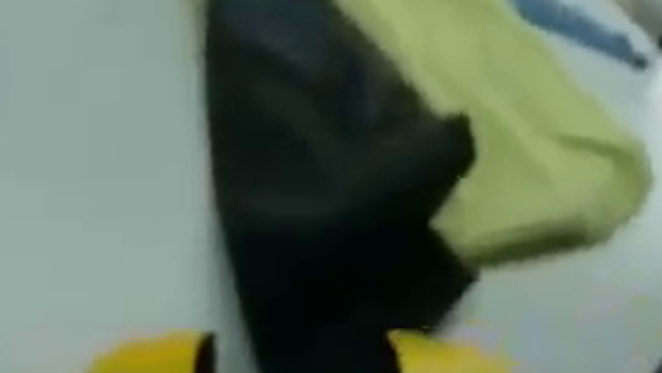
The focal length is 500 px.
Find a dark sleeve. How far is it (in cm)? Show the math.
Pixel: (308, 165)
Edges: (212, 151), (469, 128)
Size in pixels = √((469 − 212)² + (151 − 128)²) = 258 px
True size ≈ 9.4 cm
Distance = focal length × true size ÷ size in pixels = 500 × 9.4 ÷ 258 = 18.2 cm
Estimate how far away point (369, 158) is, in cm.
17.9
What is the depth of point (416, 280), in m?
0.163
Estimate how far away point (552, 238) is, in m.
0.210
